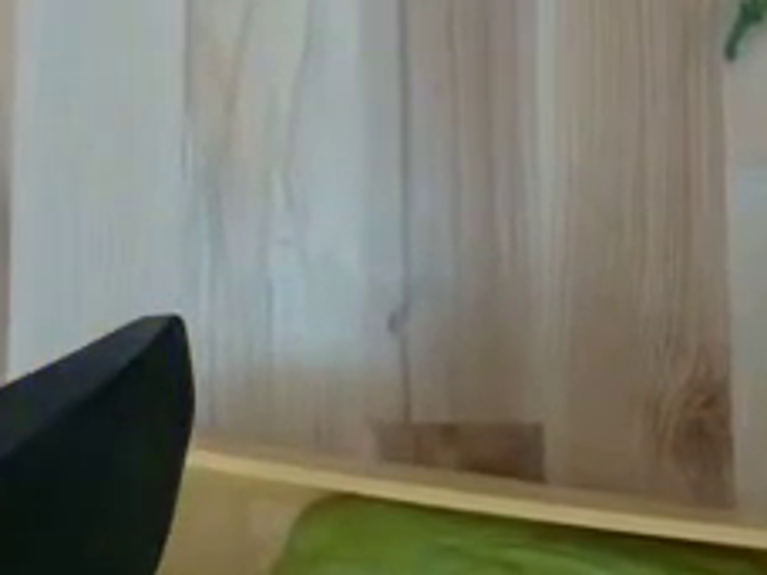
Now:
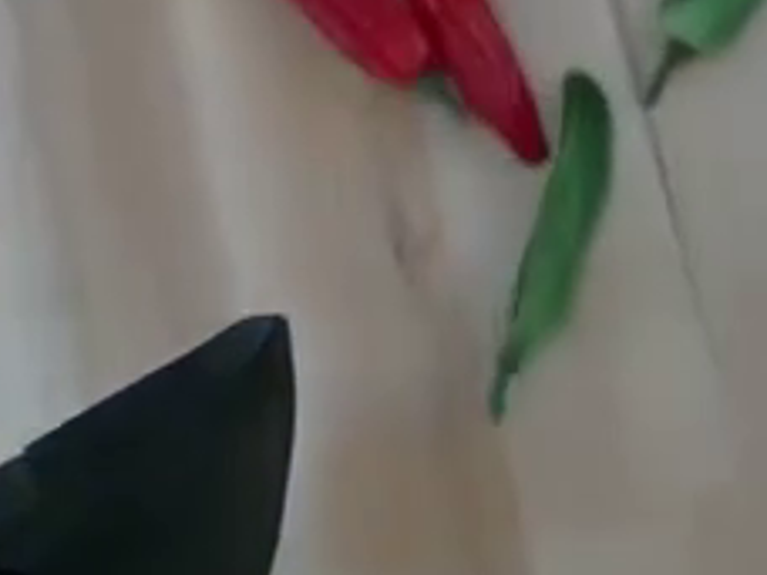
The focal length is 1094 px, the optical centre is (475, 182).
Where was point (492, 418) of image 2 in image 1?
[725, 55]
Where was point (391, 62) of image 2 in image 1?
out of view
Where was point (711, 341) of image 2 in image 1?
out of view
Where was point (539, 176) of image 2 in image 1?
out of view
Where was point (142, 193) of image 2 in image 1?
out of view
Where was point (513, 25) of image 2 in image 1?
out of view
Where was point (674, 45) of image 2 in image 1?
out of view
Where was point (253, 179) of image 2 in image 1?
out of view
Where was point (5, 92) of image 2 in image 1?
out of view
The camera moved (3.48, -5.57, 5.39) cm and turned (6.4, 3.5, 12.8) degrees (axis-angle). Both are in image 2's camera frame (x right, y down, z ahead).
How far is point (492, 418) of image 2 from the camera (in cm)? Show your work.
Same point in image 1: (725, 55)
Lens distortion: small
Without the rotation = (725, 55) rotated by (-6.4, -3.5, -12.8) degrees = (634, 134)
Shift in y = 134 − 418 = -284 px
Pixels from centre = 134 − 182 = -48 px
Depth = (focal length × move down − pixels from centre × move ahead) / shift = (1094 × (-5.57) − (-48) × 5.39) / (-284) = (-6093.58 − (-258.72)) / (-284) = -5834.86 / (-284) = 20.5 cm
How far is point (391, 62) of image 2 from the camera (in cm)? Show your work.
Same point in image 1: out of view, so can't triangulate
Estimated depth ≈ 21.5 cm
